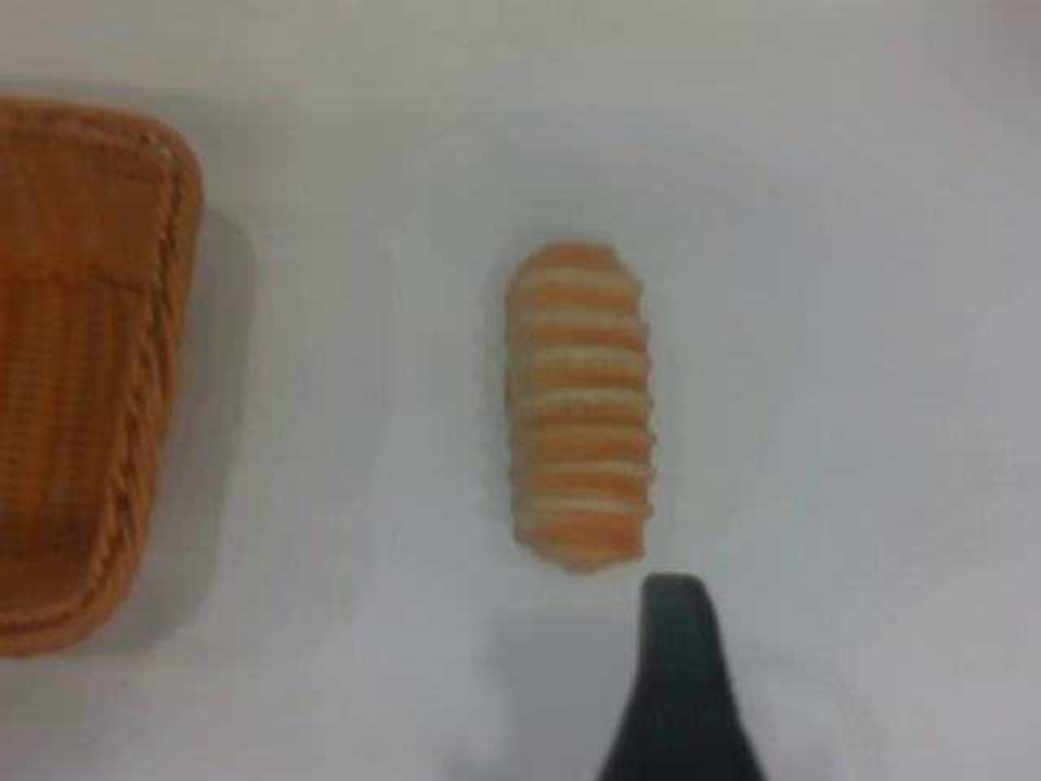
Prompt: What gripper opening do I need for the bread?
A: 61 mm
B: 107 mm
C: 34 mm
Response: A: 61 mm

Prompt: Quick check: how far is the bread seen at (579, 405) from the basket weave seen at (100, 183)?
A: 38 mm
B: 119 mm
C: 67 mm
D: 212 mm
Response: D: 212 mm

Prompt: The bread length?
A: 141 mm
B: 218 mm
C: 339 mm
D: 91 mm
Response: A: 141 mm

